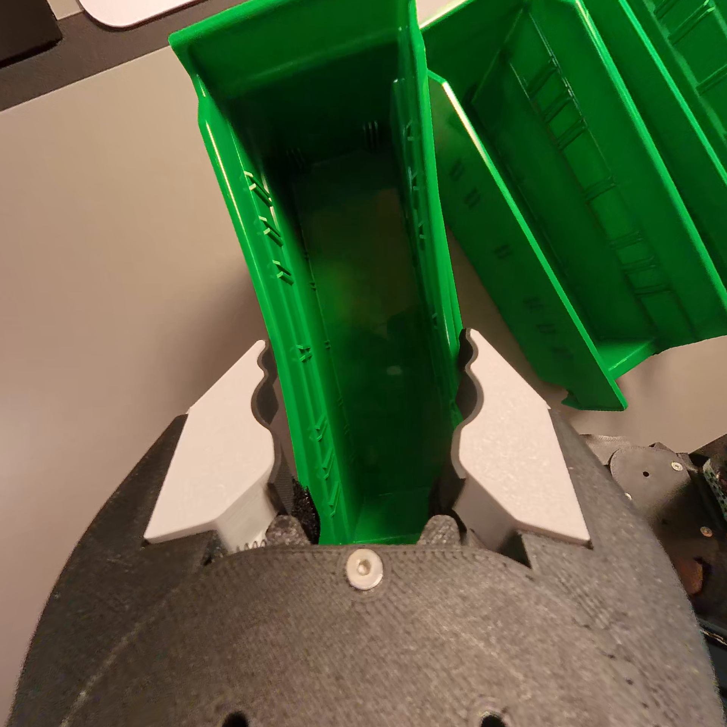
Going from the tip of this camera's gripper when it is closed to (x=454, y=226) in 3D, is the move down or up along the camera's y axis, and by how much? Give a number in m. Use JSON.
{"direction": "up", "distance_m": 0.110}

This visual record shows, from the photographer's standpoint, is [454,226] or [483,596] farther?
[454,226]

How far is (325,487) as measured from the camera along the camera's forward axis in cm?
15.8

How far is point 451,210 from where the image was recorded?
271 mm

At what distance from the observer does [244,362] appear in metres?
0.108

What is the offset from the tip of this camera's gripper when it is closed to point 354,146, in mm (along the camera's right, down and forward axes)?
(-6, -123, 43)

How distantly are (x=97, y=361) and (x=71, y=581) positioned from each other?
0.289m

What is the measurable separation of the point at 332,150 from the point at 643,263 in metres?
0.252

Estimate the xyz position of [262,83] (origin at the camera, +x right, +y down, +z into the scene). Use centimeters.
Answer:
(-4.7, -13.2, 14.4)

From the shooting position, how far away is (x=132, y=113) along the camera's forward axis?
0.262 m

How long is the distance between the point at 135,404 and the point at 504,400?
31.1cm

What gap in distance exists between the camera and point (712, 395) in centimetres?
32.9

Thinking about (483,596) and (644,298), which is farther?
(644,298)

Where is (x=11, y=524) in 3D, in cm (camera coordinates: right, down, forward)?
(-31.3, 14.3, 27.1)

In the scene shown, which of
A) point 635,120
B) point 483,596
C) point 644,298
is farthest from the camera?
point 644,298

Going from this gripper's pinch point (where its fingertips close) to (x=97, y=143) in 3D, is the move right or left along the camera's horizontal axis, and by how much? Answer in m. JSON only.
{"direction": "left", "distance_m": 0.227}

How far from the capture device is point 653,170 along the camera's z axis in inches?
7.98

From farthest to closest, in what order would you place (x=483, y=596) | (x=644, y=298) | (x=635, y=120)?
(x=644, y=298)
(x=635, y=120)
(x=483, y=596)

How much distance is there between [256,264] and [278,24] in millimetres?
96

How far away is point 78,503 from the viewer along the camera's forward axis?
27.5cm

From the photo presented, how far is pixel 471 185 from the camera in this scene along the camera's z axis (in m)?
0.219

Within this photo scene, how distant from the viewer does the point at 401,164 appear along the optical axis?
17.7 centimetres

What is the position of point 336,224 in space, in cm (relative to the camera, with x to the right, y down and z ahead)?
(-1.8, -9.4, 20.6)

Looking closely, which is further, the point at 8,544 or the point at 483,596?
the point at 8,544

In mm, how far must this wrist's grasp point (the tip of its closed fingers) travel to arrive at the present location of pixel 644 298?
258

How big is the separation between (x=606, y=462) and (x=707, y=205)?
202 millimetres

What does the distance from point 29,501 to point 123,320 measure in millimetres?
182
